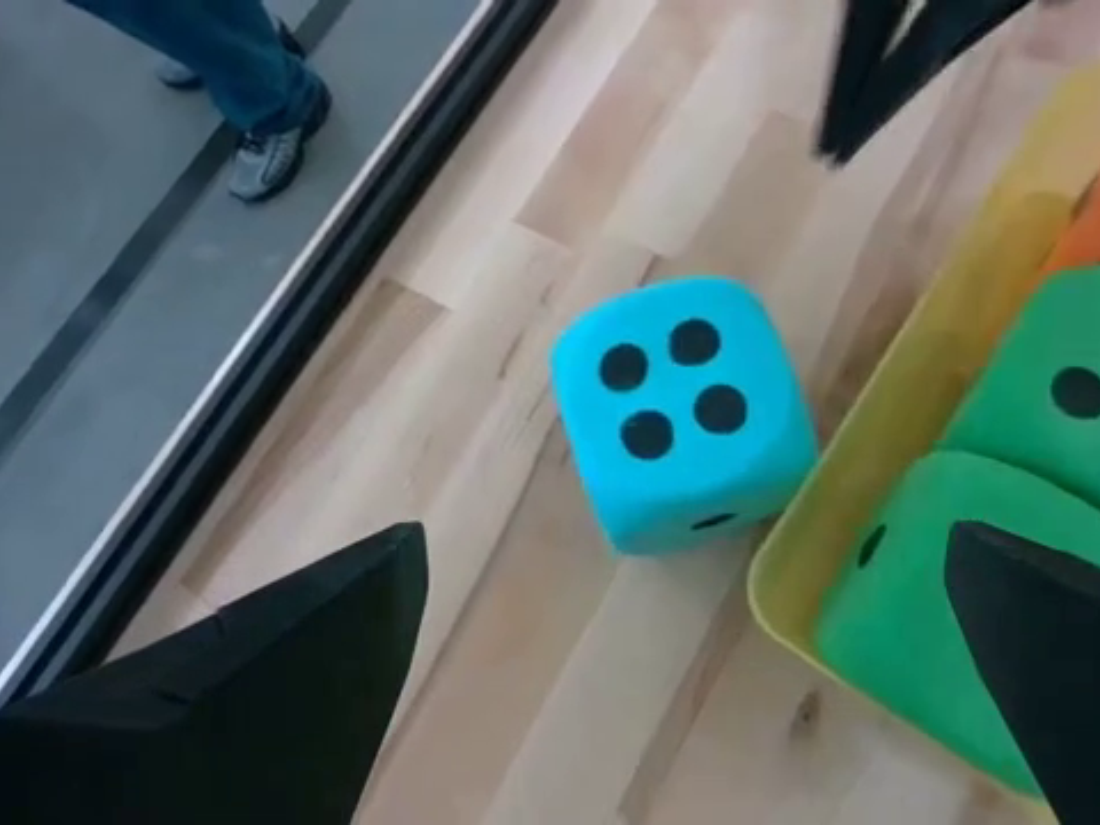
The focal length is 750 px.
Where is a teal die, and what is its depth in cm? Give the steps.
Pixel: (679, 399)
Opposite edges: (570, 449), (794, 374)
Apparent size = sqrt((794 - 570)^2 + (449 - 374)^2) = 236 px
True size: about 7.8 cm
Distance = focal length * true size / apparent size = 750 * 7.8 / 236 = 24.8 cm
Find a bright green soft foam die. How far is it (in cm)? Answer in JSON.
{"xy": [888, 638], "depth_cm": 20.9}
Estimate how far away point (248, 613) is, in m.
0.075
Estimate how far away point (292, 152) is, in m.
1.483
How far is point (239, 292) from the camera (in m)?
1.447
